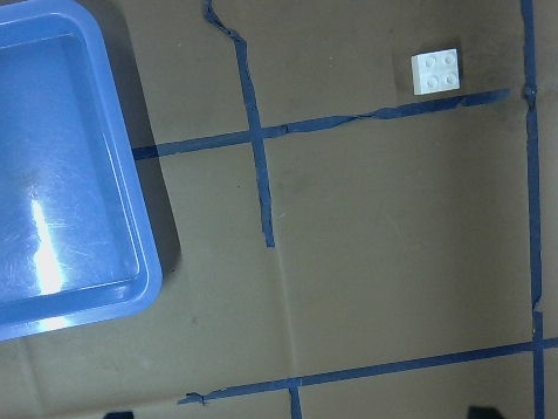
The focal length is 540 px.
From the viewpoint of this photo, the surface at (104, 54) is 41.7 cm away.
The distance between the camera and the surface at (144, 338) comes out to 50.3 cm.
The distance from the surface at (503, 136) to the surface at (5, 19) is 41.9 cm.
